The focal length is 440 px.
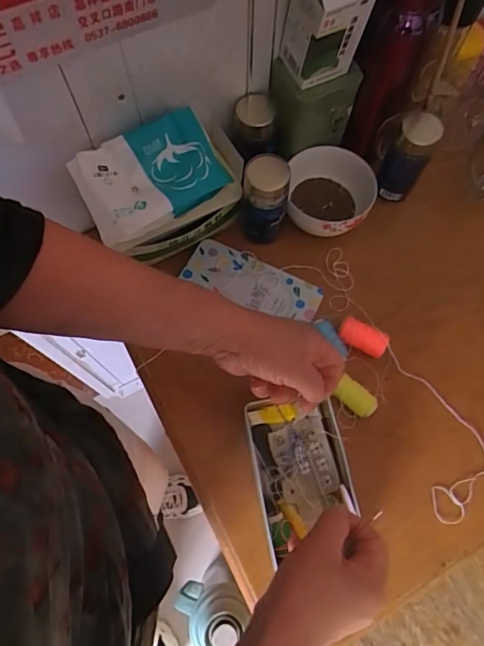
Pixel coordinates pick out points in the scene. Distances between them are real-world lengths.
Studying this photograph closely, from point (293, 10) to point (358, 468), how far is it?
451 millimetres

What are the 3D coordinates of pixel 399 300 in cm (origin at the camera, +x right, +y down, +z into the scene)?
(18.8, -2.7, 52.1)

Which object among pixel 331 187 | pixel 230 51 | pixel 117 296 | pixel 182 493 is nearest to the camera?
pixel 117 296

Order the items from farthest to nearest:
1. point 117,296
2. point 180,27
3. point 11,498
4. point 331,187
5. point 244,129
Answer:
point 331,187 > point 244,129 > point 180,27 > point 117,296 > point 11,498

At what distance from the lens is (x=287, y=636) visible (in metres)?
0.262

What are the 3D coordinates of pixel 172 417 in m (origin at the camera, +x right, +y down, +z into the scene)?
(-0.076, 0.103, 0.477)

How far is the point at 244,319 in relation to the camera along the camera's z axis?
0.331m

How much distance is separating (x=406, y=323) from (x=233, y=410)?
22.5 cm

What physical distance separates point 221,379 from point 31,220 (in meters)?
0.277

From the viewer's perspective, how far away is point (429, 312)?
0.519m

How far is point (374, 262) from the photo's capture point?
54.0 centimetres

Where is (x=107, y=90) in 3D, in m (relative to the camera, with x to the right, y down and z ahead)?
(-0.125, -0.214, 0.404)

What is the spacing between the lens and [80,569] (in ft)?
0.647

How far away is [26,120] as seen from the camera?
1.270ft

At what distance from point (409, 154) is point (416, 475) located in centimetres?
35.2

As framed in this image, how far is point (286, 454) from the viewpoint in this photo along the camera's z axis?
1.478 feet

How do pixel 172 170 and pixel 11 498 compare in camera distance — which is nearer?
pixel 11 498

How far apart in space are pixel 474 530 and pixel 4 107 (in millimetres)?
585

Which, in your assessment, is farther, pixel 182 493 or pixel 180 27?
pixel 182 493

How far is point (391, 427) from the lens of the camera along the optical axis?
18.45 inches

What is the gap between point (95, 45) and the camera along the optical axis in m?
0.362

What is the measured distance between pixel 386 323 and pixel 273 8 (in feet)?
1.135

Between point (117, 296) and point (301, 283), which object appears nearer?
point (117, 296)
